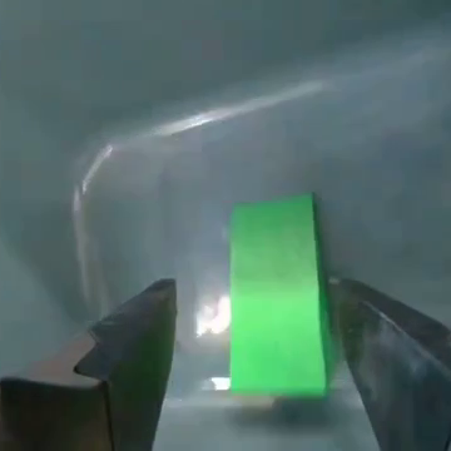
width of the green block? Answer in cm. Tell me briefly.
3.1 cm, roughly.

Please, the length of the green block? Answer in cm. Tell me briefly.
About 6.1 cm, I think.

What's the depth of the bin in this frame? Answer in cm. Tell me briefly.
Around 13.5 cm.

